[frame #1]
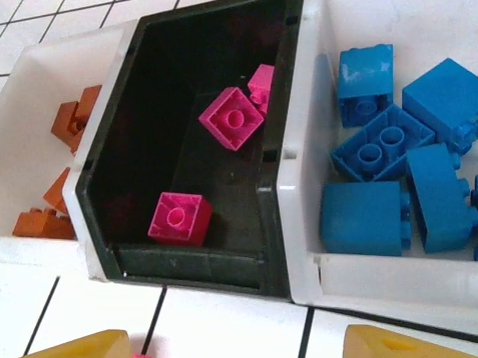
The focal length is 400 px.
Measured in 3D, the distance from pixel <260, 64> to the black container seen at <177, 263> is 155mm.
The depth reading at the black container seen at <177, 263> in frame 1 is 222mm.
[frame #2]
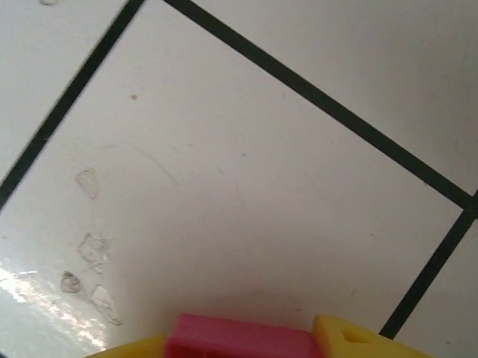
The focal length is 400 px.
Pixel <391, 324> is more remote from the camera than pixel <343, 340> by 20mm.
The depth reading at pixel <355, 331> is 87mm.
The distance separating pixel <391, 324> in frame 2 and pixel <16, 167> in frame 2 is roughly 102mm.
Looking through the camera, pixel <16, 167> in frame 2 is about 97mm away.
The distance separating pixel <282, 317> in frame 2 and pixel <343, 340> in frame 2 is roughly 22mm.
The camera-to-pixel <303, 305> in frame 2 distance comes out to 98mm.
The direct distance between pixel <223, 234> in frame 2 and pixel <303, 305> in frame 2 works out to 27mm.
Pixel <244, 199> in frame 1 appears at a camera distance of 270mm.
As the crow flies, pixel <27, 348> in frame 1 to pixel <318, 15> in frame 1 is 300mm.
